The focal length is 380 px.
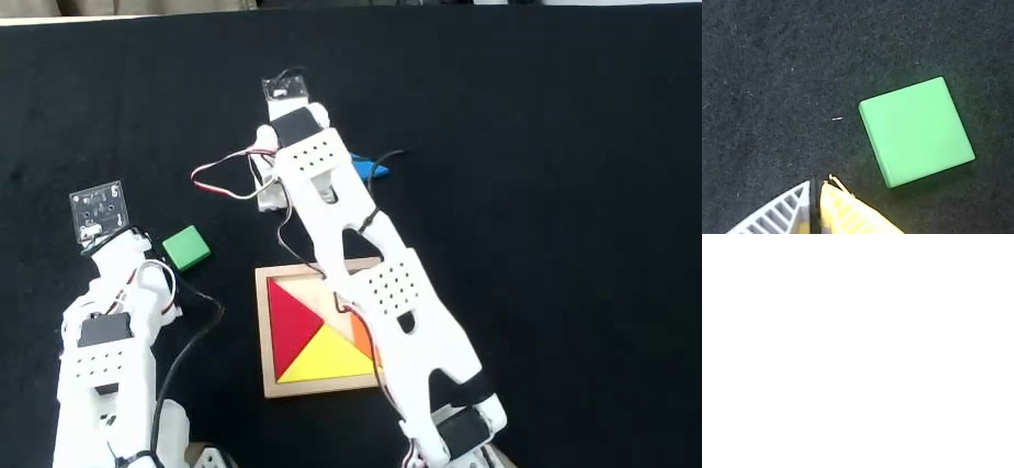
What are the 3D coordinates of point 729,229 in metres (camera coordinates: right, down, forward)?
(-0.048, 0.042, 0.139)

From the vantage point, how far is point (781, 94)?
0.500 feet

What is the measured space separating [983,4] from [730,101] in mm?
115

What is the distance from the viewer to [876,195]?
0.148 m

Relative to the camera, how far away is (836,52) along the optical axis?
159 millimetres

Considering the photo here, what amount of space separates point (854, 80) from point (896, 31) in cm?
2.8

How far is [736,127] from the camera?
14.7 cm

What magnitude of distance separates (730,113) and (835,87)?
43mm

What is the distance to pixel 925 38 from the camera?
16.5cm

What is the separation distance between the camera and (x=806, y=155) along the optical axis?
14.8 cm

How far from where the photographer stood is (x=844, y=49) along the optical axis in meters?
0.159

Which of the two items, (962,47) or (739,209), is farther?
(962,47)

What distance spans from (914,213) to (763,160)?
2.46 inches

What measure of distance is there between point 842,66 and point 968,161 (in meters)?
0.064

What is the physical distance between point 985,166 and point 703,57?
0.399 feet

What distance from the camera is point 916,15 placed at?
166 mm

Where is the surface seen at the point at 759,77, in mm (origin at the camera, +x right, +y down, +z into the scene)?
(-40, -16, 153)

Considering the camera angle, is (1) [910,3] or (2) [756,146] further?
(1) [910,3]

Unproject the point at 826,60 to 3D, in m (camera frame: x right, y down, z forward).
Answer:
(-0.013, -0.023, 0.157)

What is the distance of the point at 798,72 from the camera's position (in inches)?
6.11
